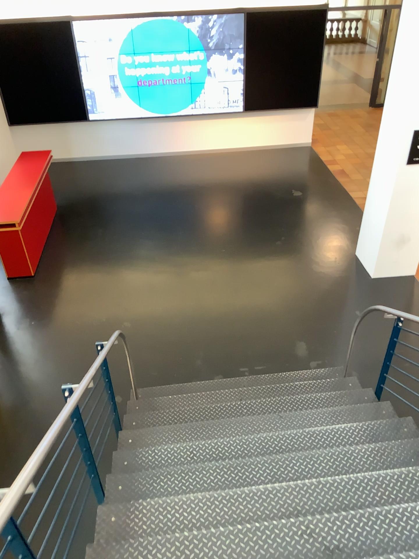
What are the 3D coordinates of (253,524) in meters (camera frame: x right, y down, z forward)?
(0.22, 1.26, 2.32)

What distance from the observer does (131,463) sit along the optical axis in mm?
3074

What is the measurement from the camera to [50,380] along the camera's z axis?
488cm

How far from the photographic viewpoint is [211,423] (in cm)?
364

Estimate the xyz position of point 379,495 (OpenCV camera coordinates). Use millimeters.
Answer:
(930, 1207, 2516)

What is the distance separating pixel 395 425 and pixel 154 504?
5.84ft

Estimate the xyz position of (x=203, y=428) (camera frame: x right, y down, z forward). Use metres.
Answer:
(-0.04, 1.19, 3.57)

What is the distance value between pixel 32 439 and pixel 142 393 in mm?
1125

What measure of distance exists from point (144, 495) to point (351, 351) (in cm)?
243

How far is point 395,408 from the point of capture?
3.58 metres

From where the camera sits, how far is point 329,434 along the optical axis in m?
3.26

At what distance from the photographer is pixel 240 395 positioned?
425cm

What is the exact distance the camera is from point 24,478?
1493 mm

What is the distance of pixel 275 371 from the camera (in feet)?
16.2

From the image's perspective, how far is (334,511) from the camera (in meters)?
2.43
